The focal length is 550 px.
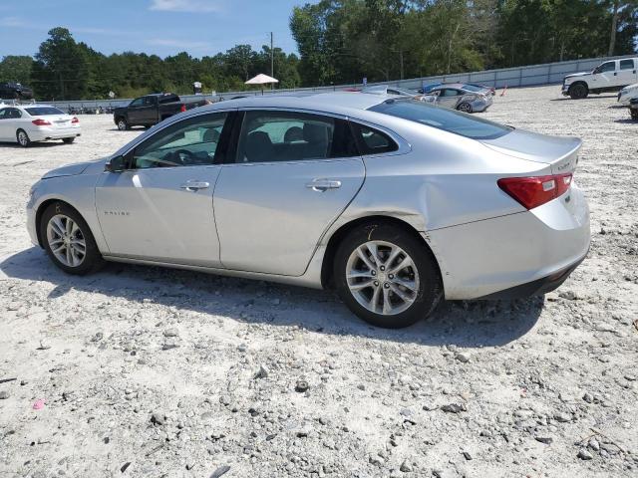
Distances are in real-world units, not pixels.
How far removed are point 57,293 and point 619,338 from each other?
4.48 m

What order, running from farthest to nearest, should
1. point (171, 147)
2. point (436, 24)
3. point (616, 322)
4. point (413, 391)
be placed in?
point (436, 24) → point (171, 147) → point (616, 322) → point (413, 391)

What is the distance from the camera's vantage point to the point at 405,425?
2.84 m

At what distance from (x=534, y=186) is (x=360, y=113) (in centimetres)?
130

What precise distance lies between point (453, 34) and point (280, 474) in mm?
70796

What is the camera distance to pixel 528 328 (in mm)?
3783

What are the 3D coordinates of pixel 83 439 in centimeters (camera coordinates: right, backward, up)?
(-123, -286, -105)

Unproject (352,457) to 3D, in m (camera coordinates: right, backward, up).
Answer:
(0.16, -2.62, -1.05)

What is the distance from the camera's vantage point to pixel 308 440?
9.07 feet

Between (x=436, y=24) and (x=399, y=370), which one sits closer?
(x=399, y=370)

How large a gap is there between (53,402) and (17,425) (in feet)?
0.75

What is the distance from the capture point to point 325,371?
338cm

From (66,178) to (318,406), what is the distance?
11.5 ft

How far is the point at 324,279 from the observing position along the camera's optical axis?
4.00 meters

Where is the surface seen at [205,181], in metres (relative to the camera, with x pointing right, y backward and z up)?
(-0.88, -4.24, 0.44)

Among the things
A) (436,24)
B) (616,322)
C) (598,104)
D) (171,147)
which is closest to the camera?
(616,322)

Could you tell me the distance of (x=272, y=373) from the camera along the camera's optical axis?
3393 mm

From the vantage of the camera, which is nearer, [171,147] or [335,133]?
[335,133]

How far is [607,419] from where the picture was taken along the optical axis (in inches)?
109

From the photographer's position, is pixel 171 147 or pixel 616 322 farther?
pixel 171 147

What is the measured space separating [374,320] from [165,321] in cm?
162

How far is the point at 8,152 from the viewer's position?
17.6 m

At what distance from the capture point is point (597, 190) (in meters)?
7.64
